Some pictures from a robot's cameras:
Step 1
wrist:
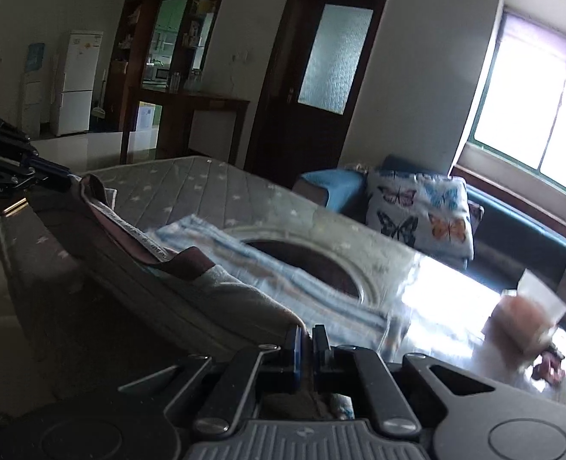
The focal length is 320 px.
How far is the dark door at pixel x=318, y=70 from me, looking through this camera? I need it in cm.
Around 251 cm.
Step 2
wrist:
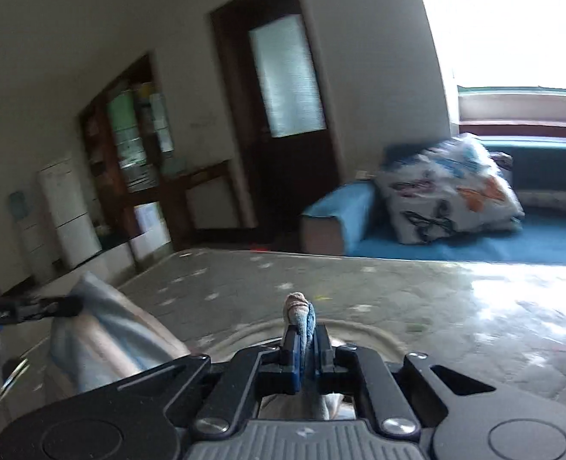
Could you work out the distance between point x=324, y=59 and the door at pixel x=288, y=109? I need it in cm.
Around 68 cm.
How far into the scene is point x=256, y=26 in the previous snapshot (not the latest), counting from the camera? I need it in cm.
Around 240 cm.
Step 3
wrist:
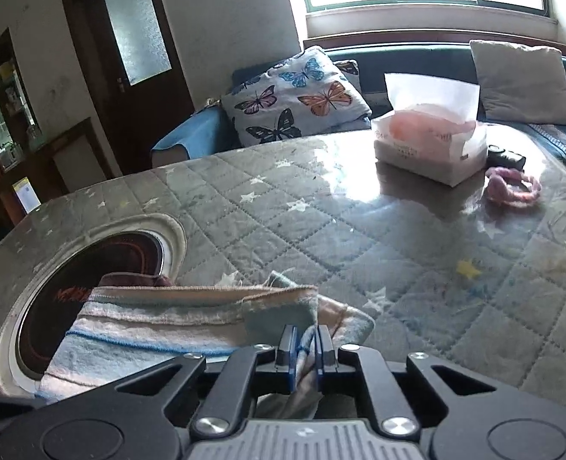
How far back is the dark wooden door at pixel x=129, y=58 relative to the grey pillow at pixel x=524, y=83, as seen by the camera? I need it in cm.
Around 92 cm.
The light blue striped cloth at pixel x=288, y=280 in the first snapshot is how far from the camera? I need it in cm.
Around 48 cm.
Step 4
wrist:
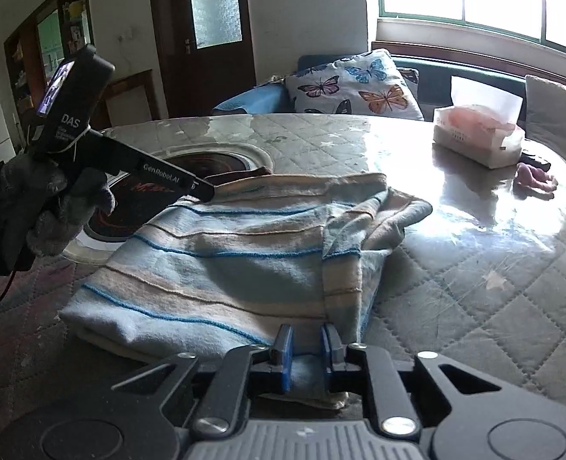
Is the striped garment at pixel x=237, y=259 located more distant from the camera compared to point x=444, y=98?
No.
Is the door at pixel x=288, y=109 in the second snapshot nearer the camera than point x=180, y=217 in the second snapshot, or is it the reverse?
The door at pixel x=288, y=109 in the second snapshot.
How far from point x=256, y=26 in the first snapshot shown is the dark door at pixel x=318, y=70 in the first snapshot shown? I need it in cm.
Around 69 cm.
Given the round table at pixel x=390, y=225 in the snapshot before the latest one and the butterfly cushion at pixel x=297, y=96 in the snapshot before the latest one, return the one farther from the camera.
The butterfly cushion.
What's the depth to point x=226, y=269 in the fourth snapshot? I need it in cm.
Around 21 cm.
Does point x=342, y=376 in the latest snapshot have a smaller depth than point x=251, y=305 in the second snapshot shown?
Yes.
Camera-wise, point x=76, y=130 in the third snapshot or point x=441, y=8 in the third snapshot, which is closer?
Point x=441, y=8 in the third snapshot.
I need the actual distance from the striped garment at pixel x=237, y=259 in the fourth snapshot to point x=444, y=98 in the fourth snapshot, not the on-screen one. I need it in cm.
Around 177 cm.
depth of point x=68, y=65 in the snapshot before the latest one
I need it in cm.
Around 186 cm.
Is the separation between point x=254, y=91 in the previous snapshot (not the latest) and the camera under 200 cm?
Yes.
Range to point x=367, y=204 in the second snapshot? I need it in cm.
Around 147 cm.
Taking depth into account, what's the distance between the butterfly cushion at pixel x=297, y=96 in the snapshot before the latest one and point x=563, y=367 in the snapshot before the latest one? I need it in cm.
Around 145 cm.
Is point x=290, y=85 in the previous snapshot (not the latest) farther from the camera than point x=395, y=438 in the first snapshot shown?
Yes.
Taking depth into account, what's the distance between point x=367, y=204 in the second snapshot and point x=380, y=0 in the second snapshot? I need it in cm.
Around 128 cm.
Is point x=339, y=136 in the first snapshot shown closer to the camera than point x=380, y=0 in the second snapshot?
No.
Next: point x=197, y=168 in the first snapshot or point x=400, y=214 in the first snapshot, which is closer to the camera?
Point x=197, y=168 in the first snapshot.
